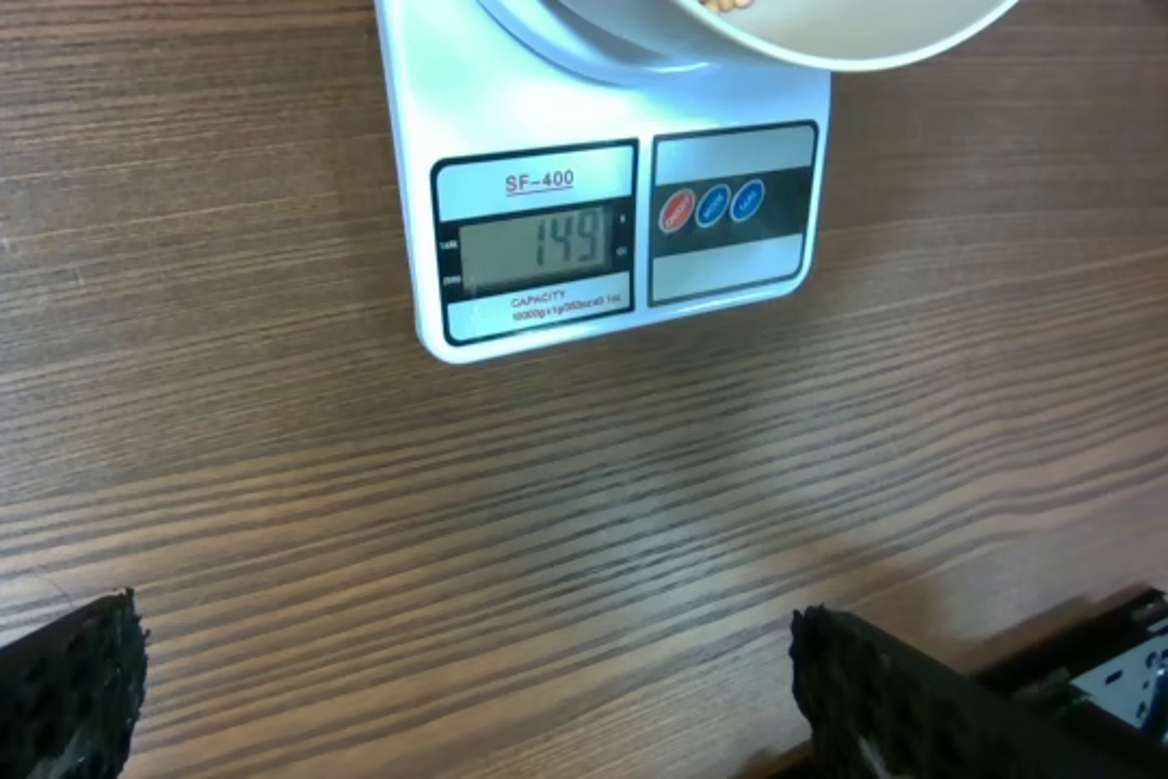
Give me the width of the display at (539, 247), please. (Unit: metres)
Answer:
Just about 0.019 m.
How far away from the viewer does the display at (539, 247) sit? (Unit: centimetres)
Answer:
Roughly 21.4 cm.
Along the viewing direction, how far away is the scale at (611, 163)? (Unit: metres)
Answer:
0.213 m, roughly.
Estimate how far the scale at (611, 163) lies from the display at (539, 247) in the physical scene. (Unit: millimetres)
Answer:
About 34 mm.
